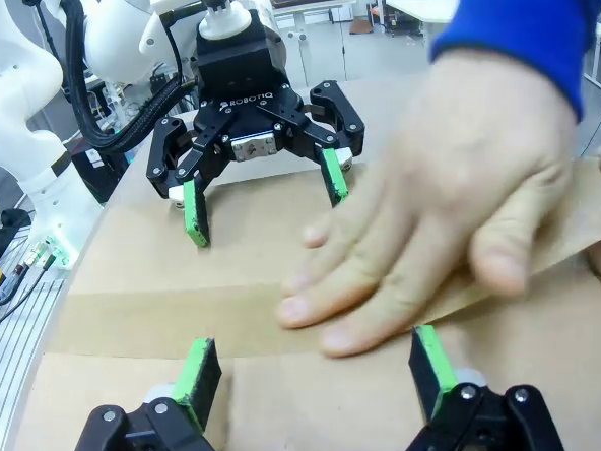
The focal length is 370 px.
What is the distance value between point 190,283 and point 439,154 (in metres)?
0.156

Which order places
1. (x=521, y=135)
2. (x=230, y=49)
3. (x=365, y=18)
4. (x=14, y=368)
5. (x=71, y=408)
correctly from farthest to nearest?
(x=365, y=18) > (x=14, y=368) > (x=230, y=49) > (x=71, y=408) > (x=521, y=135)

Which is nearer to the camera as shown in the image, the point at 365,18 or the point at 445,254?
the point at 445,254

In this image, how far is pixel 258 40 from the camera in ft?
0.791

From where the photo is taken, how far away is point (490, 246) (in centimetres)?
12.0

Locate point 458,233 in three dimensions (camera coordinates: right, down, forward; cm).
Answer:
(6.2, 0.3, 13.5)

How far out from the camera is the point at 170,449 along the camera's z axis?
0.084m

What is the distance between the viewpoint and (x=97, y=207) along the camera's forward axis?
64.8 centimetres

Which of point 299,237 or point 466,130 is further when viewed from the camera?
point 299,237

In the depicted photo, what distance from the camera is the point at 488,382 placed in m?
0.128

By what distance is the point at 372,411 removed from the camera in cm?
13.9

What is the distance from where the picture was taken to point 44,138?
51.0 cm

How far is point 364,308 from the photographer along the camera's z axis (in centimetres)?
16.1

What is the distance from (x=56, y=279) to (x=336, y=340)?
0.669 m

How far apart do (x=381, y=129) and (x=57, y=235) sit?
59.4 cm

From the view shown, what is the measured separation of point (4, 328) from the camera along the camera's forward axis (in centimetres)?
53.2

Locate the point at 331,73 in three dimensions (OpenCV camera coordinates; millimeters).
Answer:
(298, -1459, 3322)

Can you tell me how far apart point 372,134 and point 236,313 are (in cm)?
39.4

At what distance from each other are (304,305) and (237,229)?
0.288ft

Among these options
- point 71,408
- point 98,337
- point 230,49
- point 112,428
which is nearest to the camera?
point 112,428

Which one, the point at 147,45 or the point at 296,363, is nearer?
the point at 296,363

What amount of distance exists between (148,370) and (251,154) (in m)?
0.160

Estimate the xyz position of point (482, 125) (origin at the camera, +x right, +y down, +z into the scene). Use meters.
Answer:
(0.072, -0.040, 0.129)
